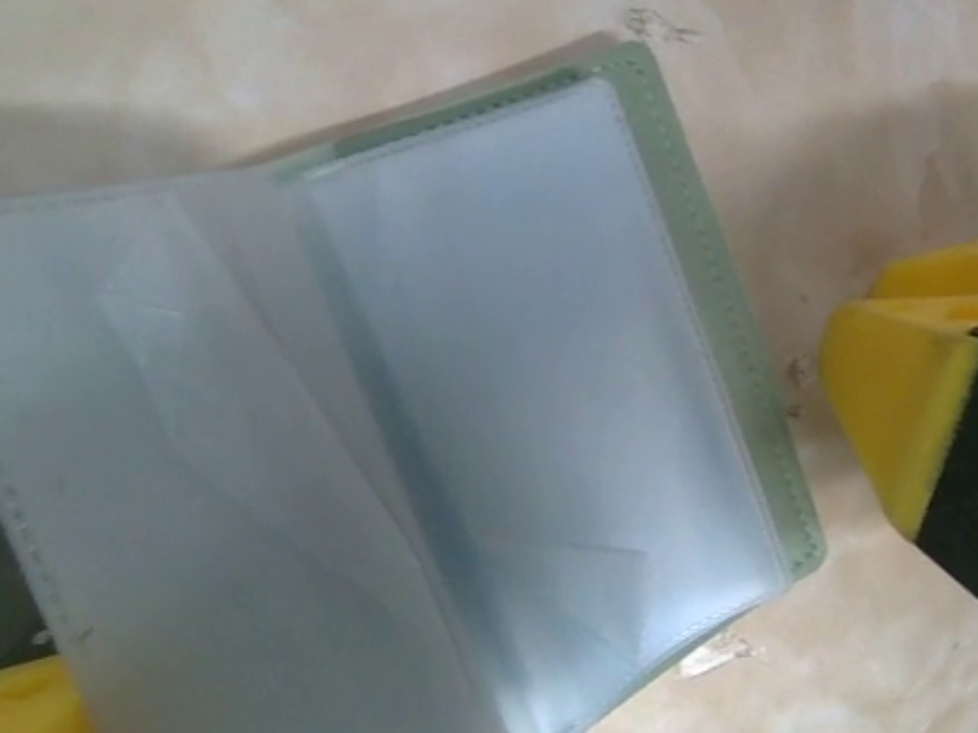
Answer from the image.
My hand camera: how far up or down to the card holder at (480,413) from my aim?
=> up by 0.3 in
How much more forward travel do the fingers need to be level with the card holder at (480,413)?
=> roughly 2.0 in
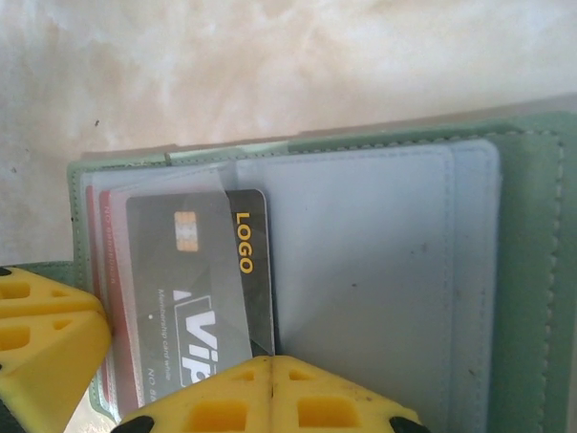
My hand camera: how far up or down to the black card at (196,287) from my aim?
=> up by 0.5 in
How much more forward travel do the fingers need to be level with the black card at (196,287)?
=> roughly 0.8 in
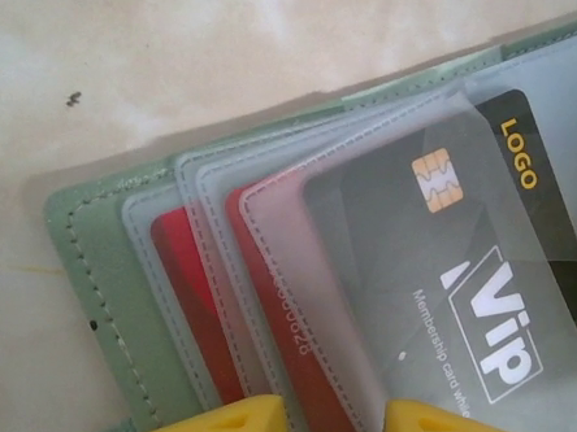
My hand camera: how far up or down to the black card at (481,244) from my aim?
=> up by 0.9 in
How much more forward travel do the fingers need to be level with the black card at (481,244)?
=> roughly 1.1 in
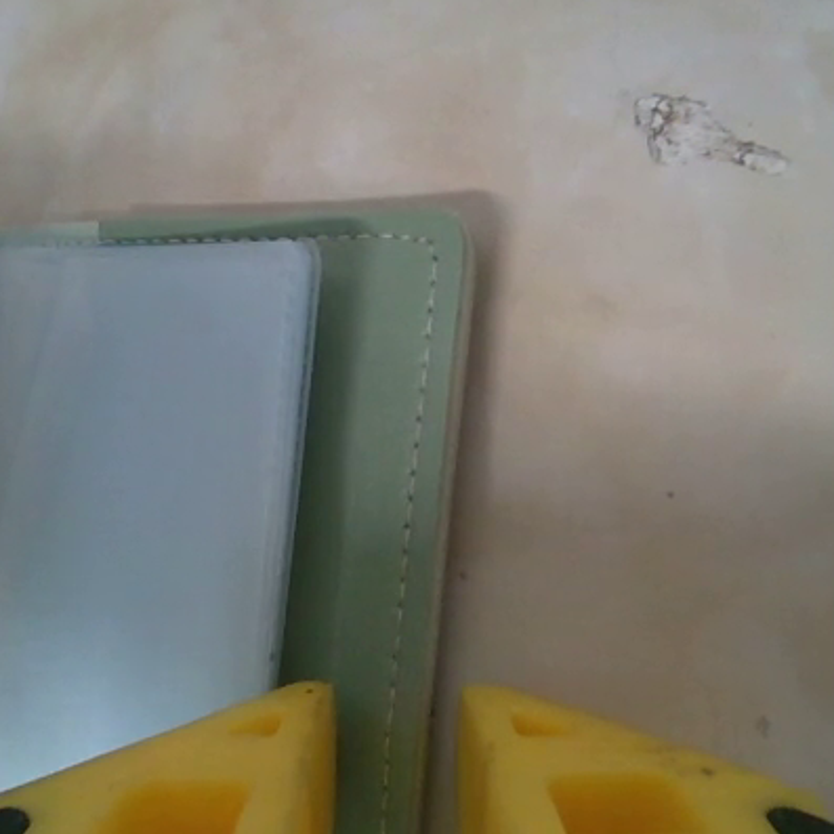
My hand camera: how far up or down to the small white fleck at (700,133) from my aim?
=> up by 2.4 in
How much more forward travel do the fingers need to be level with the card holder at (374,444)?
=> roughly 0.5 in
